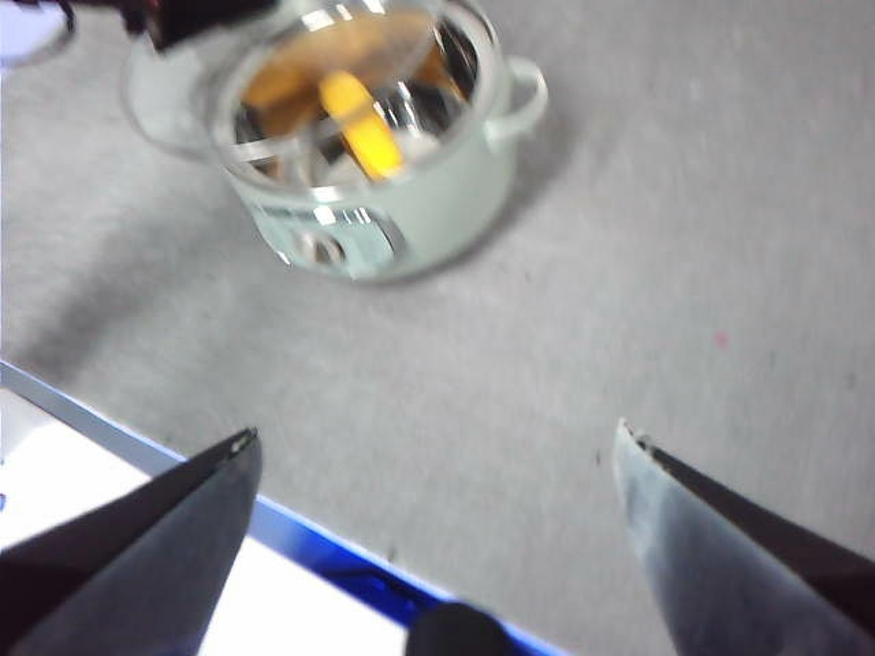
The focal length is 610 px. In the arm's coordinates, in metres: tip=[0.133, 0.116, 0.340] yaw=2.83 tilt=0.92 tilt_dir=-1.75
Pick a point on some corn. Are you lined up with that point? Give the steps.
Corn: at (360, 127)
Where the gripper would land, going straight down: (529, 626)
Error right in the image ≈ -0.113 m
Error up in the image ≈ 0.368 m
Image right, in the arm's axes = (cos(yaw), sin(yaw)) = (cos(2.83), sin(2.83)) = (-0.952, 0.307)
Image up, in the arm's axes = (-sin(yaw), cos(yaw)) = (-0.307, -0.952)
Move = error right × image right + error up × image up = -0.113 × (-0.952, 0.307) + 0.368 × (-0.307, -0.952) = (-0.005, -0.385) m
Target = tip + move = (0.133, 0.116) + (-0.005, -0.385) = (0.128, -0.269) m
Distance to move = √((-0.005)² + (-0.385)²) = 0.385 m
Lined up (within 0.02 m)? 0.385 ≥ 0.02, so no
